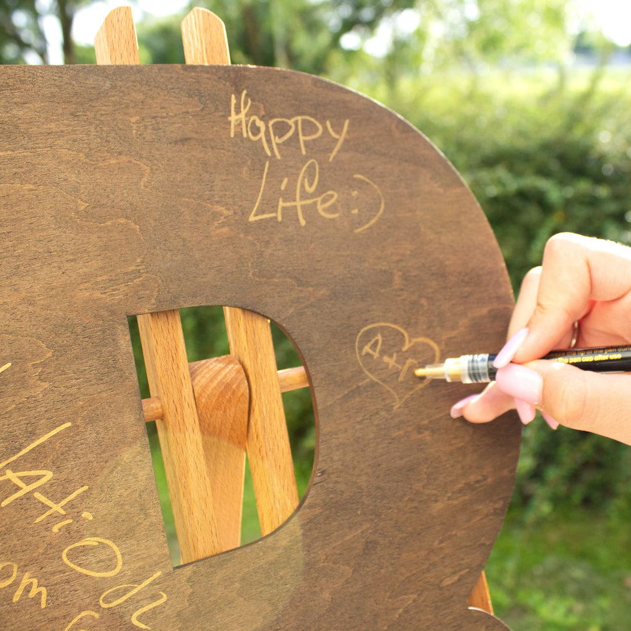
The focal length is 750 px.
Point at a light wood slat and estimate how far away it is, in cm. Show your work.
Position in the image: (171, 371)
Opposite edges: (114, 10), (198, 556)
Size in the image = √((198 - 114)² + (556 - 10)²) = 552 px
Physical size ≈ 23.7 cm
Distance = focal length × physical size / size in the image = 750 × 23.7 / 552 = 32.2 cm
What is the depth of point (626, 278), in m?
0.36
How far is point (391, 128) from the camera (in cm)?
35.3
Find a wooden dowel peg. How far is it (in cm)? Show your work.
Position in the image: (282, 376)
Opposite edges: (142, 403), (305, 372)
Size in the image = √((305 - 142)² + (403 - 372)²) = 166 px
Physical size ≈ 7.9 cm
Distance = focal length × physical size / size in the image = 750 × 7.9 / 166 = 35.7 cm
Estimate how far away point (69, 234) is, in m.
0.29
